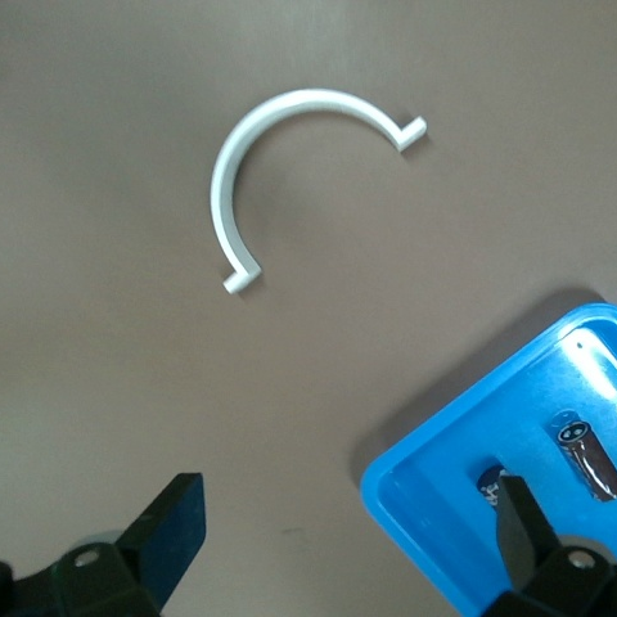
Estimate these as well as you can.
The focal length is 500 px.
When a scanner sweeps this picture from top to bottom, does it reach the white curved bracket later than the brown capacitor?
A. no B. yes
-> A.
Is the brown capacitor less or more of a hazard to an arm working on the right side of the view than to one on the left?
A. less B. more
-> B.
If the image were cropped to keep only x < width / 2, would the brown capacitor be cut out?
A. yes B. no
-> A.
